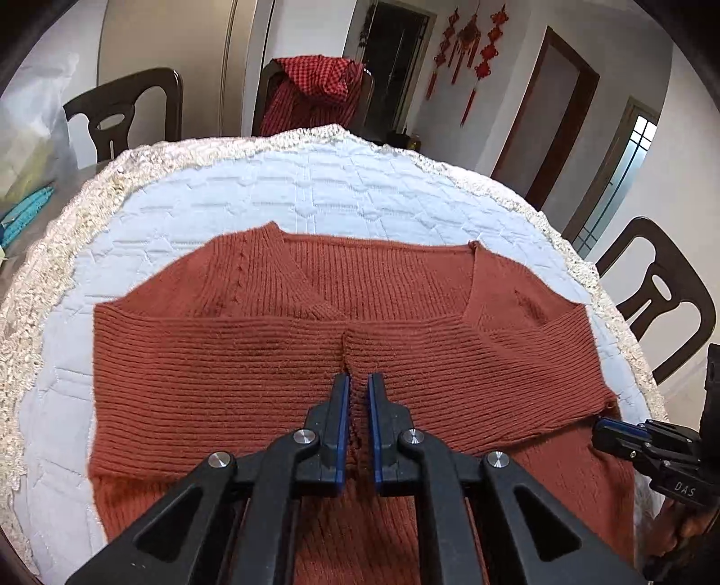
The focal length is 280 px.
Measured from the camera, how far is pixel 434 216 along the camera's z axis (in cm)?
28.9

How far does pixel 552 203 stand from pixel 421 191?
294.3cm

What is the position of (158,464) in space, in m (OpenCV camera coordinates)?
(-0.082, 0.065, 0.080)

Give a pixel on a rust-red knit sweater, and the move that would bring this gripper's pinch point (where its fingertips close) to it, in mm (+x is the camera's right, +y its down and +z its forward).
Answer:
(252, 360), offset (-49, -10, -6)

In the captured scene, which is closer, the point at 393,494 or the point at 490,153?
the point at 393,494

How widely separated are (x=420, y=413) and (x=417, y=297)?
8.8 cm

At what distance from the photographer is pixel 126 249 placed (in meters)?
0.169

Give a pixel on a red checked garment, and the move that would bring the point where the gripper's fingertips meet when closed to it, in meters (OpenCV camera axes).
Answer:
(315, 90), offset (-0.121, -0.702, 0.513)

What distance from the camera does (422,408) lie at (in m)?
0.125

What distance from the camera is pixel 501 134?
5.550ft

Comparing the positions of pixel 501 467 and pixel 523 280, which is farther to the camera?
pixel 523 280

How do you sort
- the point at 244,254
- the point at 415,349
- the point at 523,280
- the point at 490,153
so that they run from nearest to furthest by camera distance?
1. the point at 415,349
2. the point at 244,254
3. the point at 523,280
4. the point at 490,153

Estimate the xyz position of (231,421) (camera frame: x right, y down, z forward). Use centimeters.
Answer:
(-5.4, 4.9, 10.5)

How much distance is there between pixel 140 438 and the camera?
0.272ft

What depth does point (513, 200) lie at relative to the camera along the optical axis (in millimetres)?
436

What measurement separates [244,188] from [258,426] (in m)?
0.241

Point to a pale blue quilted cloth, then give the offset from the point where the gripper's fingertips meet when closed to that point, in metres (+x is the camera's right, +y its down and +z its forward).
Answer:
(315, 189), offset (-0.042, -0.162, 0.142)

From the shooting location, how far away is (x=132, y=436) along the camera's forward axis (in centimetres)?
8.2

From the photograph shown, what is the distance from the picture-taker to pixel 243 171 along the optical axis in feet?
0.917

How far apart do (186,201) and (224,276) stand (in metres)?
0.137
